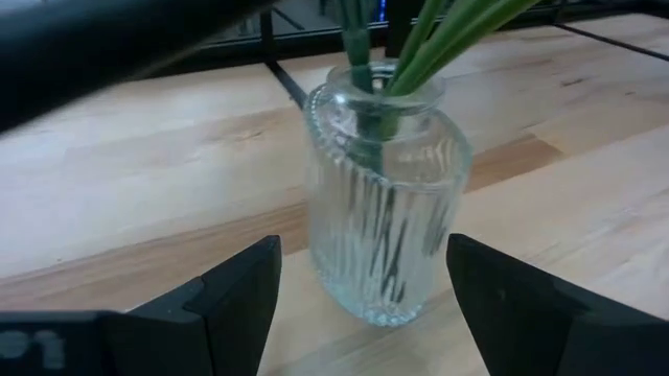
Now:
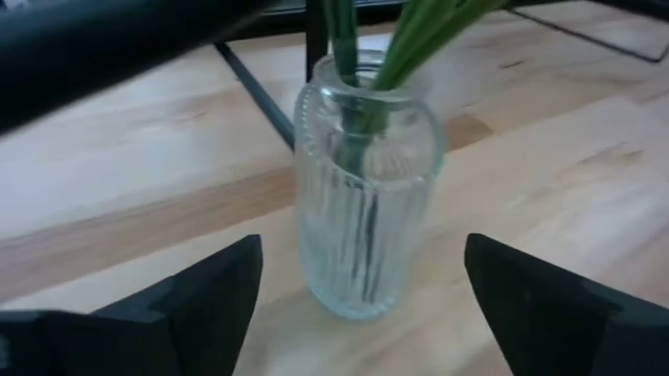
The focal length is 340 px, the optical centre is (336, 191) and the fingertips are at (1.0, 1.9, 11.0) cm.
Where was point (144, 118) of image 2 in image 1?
[202, 136]
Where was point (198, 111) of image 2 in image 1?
[254, 130]
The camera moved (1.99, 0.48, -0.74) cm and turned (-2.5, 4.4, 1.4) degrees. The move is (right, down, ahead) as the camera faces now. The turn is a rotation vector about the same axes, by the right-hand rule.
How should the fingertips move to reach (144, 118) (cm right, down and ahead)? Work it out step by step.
Match in image 1: (202, 136)
Lens distortion: small
Without the rotation = (202, 136) rotated by (2.5, -4.4, -1.4) degrees = (168, 122)
Parallax in x = 168 - 144 = 24 px
Pixels from centre = 168 - 336 = -168 px
Depth = (focal length · move right - pixels from centre · move ahead) / parallax = (340 · 1.99 - (-168) · (-0.74)) / 24 = (676.6 - 124.32) / 24 = 552.28 / 24 = 23.0 cm
Right of the camera = (x - centre x) · depth / focal length = (144 - 336) · 23.0 / 340 = -13.0 cm
Down from the camera = (y - centre y) · depth / focal length = (118 - 191) · 23.0 / 340 = -4.9 cm
From the fingertips = (right, down, depth) - fingertips = (-13.0, -4.9, 23.0) - (1.0, 1.9, 11.0) = (-14.0, -6.8, 12.0) cm
Between the fingers? no
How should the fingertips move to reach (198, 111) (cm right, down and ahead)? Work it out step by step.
Match in image 1: (254, 130)
Lens distortion: small
Without the rotation = (254, 130) rotated by (2.5, -4.4, -1.4) degrees = (223, 115)
Parallax in x = 223 - 198 = 25 px
Pixels from centre = 223 - 336 = -113 px
Depth = (focal length · move right - pixels from centre · move ahead) / parallax = (340 · 1.99 - (-113) · (-0.74)) / 25 = (676.6 - 83.62) / 25 = 592.98 / 25 = 23.7 cm
Right of the camera = (x - centre x) · depth / focal length = (198 - 336) · 23.7 / 340 = -9.6 cm
Down from the camera = (y - centre y) · depth / focal length = (111 - 191) · 23.7 / 340 = -5.6 cm
From the fingertips = (right, down, depth) - fingertips = (-9.6, -5.6, 23.7) - (1.0, 1.9, 11.0) = (-10.6, -7.5, 12.7) cm
Between the fingers? no
